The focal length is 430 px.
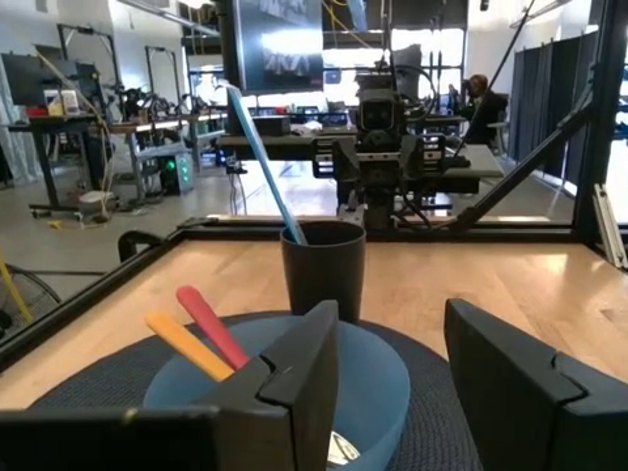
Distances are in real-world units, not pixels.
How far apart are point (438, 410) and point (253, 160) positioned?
1008mm

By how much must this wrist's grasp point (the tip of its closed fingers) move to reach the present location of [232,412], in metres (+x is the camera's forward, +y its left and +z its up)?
(-0.070, 0.027, 0.004)

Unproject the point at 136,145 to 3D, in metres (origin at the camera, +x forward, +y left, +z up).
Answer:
(4.656, 1.863, 0.947)

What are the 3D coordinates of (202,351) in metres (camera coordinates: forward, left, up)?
(0.317, 0.081, -0.085)

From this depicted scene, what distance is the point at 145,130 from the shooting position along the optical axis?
4.721 metres

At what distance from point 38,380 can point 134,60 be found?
5.681 meters

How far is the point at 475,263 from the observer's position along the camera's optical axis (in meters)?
0.641

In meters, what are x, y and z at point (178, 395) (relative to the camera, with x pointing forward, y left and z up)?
(0.295, 0.091, -0.109)

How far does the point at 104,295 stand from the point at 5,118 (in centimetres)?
516.4

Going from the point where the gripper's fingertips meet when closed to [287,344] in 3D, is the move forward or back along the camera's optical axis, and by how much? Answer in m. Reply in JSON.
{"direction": "back", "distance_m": 0.029}

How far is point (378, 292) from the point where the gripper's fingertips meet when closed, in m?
0.463

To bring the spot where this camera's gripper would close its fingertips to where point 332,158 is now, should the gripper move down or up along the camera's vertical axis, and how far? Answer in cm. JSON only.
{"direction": "up", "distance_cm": 12.4}

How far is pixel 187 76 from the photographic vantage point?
542.4 centimetres

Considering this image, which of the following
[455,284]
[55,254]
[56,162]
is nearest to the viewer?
[455,284]

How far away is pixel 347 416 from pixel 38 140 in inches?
188.79

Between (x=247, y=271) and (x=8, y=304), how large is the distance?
143.5 centimetres

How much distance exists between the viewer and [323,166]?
600 millimetres

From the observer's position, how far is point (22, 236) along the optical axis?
392.0 centimetres

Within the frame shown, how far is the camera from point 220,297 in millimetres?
570

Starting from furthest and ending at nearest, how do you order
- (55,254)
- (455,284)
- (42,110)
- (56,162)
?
(56,162) > (42,110) > (55,254) > (455,284)

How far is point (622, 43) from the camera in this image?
0.601 meters

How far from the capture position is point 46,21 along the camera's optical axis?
195.28 inches

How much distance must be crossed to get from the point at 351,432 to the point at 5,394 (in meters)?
0.316

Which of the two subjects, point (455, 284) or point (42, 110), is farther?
point (42, 110)

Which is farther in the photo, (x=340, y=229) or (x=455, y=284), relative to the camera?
(x=455, y=284)

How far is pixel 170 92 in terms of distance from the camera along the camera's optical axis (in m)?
5.418
